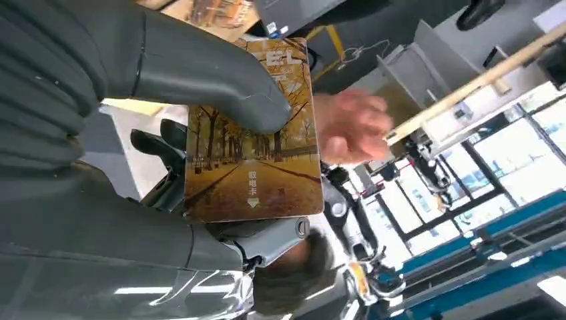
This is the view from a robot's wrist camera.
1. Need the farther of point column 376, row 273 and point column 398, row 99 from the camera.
Point column 398, row 99 is the more distant one.
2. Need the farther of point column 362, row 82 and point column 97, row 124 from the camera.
Point column 362, row 82 is the more distant one.
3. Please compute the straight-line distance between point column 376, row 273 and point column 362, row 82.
Looks like 1.85 meters.
